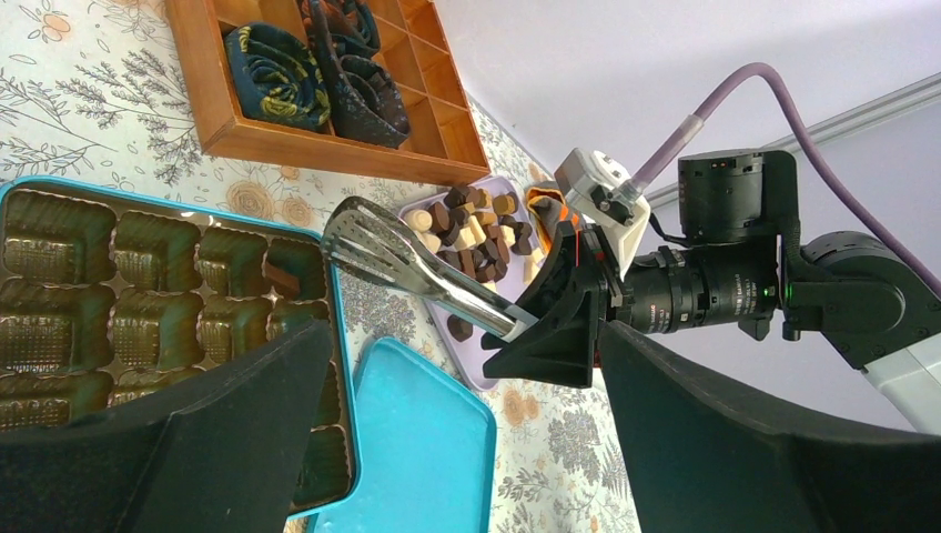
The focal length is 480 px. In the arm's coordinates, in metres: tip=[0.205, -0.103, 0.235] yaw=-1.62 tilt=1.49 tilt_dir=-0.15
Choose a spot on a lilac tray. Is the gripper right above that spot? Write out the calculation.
Lilac tray: at (468, 355)
Spot straight below the gripper: (166, 440)
Error right in the picture ≈ 0.271 m
Error up in the picture ≈ 0.141 m
Picture right, in the arm's axes = (cos(yaw), sin(yaw)) = (cos(-1.62), sin(-1.62)) = (-0.049, -0.999)
Picture up, in the arm's axes = (-sin(yaw), cos(yaw)) = (0.999, -0.049)
Move = error right × picture right + error up × picture up = 0.271 × (-0.049, -0.999) + 0.141 × (0.999, -0.049) = (0.128, -0.278) m
Goal = tip + move = (0.205, -0.103) + (0.128, -0.278) = (0.333, -0.381) m
Length of the move = √(0.128² + (-0.278)²) = 0.306 m
Lined up (within 0.02 m)? 0.306 ≥ 0.02, so no
